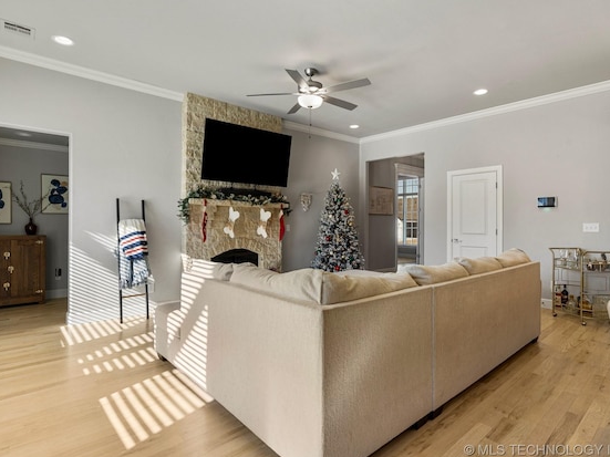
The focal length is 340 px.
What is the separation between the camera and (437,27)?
3084 millimetres

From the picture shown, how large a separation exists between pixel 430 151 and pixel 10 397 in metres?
6.31

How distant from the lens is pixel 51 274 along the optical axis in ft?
18.5

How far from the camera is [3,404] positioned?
2.37 m

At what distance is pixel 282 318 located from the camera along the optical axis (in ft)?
5.42

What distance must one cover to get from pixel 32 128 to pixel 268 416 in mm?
4193

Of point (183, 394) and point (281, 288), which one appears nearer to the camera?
point (281, 288)

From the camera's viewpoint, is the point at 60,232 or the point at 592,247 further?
the point at 60,232

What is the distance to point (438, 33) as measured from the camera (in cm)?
319

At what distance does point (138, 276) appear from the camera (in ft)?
14.4

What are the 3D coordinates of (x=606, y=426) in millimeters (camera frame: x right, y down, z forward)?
(1848, 1216, 2022)

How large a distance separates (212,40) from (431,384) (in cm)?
359

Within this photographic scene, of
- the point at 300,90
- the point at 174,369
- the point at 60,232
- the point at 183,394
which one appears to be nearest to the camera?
the point at 183,394

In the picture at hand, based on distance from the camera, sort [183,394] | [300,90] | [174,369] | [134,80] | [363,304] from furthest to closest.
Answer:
[134,80] > [300,90] > [174,369] > [183,394] > [363,304]

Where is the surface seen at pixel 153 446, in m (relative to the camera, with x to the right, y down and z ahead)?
(-0.85, 1.22, 1.91)

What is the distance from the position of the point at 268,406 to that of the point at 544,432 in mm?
1659

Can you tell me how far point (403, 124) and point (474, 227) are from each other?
2.25m

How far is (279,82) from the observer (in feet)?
14.4

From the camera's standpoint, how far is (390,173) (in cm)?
794

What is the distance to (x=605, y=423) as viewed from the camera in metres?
2.05

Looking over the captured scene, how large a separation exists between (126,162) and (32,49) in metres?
1.46

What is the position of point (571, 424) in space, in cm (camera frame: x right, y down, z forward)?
(166, 122, 206)

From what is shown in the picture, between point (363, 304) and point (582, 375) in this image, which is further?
point (582, 375)
